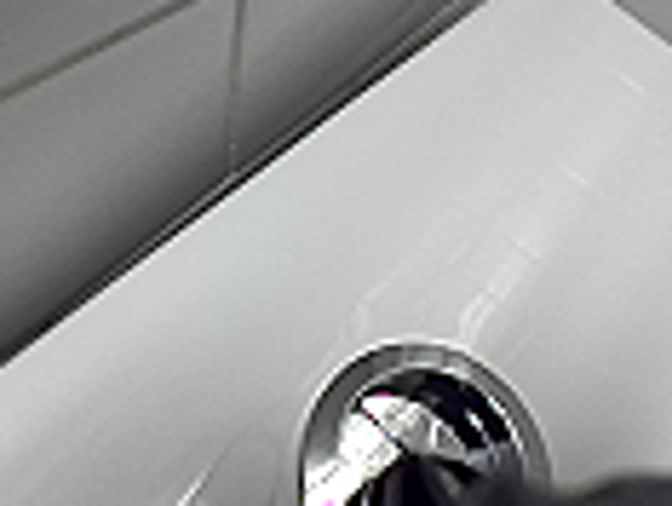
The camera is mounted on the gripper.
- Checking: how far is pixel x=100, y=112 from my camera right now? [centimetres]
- Estimated at 11.8 cm.
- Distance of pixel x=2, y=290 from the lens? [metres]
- Close to 0.127 m.
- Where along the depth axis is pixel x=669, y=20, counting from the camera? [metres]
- Looks like 0.255 m.
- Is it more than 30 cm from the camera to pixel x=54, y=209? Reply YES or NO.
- NO
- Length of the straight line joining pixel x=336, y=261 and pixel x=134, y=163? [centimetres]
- 6.3 cm
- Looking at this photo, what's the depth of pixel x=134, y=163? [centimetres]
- Its depth is about 14.1 cm.
